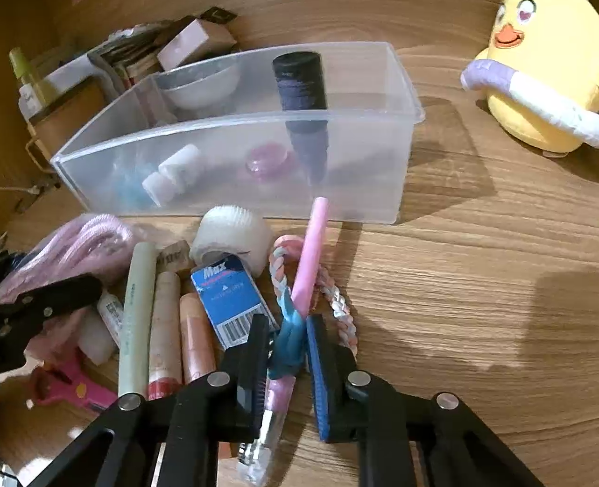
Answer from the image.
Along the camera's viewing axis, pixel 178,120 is 302 mm out.
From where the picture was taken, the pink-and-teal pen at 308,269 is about 131 mm away.
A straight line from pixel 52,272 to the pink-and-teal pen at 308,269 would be 164 mm long.
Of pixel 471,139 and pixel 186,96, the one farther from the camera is pixel 186,96.
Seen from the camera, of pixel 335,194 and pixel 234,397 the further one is pixel 335,194.
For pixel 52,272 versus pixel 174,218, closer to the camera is pixel 52,272.
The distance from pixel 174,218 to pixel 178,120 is 172 mm.
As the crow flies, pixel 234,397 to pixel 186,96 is 311 mm.
